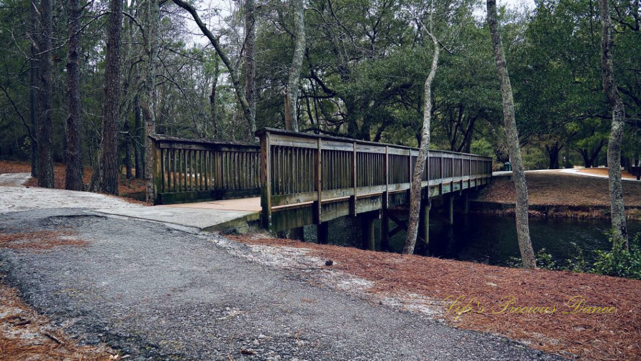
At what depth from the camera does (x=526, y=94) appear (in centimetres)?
2042

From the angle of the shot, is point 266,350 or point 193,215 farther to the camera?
point 193,215

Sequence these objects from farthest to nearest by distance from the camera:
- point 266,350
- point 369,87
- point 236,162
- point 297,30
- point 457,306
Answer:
point 369,87, point 297,30, point 236,162, point 457,306, point 266,350

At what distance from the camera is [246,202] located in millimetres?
7840

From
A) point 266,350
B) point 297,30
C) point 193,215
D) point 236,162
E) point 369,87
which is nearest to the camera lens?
point 266,350

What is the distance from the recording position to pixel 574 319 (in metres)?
2.88

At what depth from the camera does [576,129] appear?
30.3 meters

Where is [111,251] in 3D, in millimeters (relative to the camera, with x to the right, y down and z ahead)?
(-2250, 763, 3914)

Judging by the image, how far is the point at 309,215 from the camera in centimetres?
699

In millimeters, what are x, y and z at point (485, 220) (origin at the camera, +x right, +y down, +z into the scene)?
(9021, 2208, 19922)

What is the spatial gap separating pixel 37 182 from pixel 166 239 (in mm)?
19049

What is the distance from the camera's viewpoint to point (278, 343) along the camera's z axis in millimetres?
2174

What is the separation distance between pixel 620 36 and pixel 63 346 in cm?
2319

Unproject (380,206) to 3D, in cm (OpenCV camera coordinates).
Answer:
(161, 70, 980)

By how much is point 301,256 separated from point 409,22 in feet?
66.9

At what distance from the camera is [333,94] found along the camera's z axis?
22094 millimetres

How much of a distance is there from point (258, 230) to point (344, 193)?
2.54m

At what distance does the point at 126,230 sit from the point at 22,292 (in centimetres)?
226

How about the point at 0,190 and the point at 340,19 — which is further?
the point at 340,19

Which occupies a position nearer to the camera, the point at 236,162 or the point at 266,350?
the point at 266,350

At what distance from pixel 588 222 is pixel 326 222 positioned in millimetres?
15621

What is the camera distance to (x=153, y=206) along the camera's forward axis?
705cm

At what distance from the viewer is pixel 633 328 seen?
107 inches
